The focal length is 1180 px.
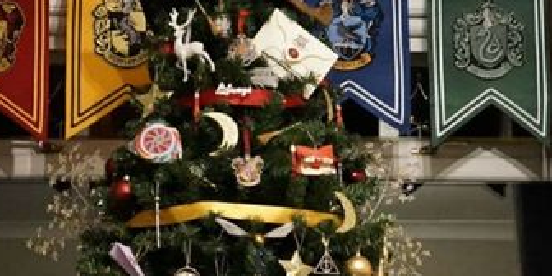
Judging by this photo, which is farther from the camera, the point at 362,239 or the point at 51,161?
the point at 51,161

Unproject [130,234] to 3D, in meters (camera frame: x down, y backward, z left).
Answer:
(0.21, -2.61, 0.32)

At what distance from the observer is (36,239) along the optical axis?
3340 mm

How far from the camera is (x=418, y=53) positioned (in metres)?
3.42

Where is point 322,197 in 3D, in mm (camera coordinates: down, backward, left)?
(132, -2594, -103)

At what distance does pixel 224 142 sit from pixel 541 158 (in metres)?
1.19

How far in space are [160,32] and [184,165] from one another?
423 millimetres

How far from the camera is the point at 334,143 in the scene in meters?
2.68

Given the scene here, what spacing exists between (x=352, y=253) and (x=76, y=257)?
1.06 meters

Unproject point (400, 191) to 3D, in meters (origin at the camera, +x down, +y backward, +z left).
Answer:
(0.15, -3.39, -0.35)

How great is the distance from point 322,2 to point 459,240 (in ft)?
2.62

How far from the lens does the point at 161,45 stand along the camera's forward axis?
276 cm

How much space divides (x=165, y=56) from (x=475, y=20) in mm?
992

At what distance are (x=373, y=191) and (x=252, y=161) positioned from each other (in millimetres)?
332

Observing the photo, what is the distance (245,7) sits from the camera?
2755 mm

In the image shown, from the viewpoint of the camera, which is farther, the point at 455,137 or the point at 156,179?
the point at 455,137

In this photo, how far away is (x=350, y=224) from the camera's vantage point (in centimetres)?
258

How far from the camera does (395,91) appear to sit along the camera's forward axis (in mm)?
3231

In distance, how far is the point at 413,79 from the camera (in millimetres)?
3437

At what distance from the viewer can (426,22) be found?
334cm

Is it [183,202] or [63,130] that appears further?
[63,130]
